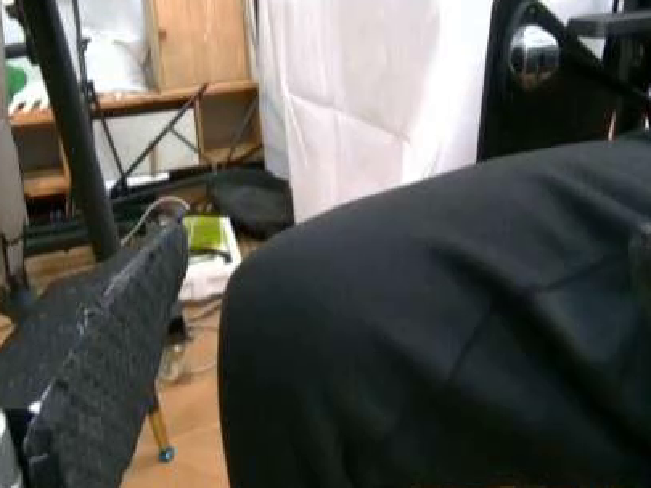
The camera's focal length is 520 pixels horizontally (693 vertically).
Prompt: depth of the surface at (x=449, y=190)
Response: around 37.4cm

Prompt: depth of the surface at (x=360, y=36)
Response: around 127.5cm

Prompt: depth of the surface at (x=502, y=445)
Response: around 35.0cm

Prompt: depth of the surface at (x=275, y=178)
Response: around 215.0cm

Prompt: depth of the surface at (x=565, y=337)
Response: around 32.7cm

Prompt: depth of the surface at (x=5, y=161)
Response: around 119.1cm

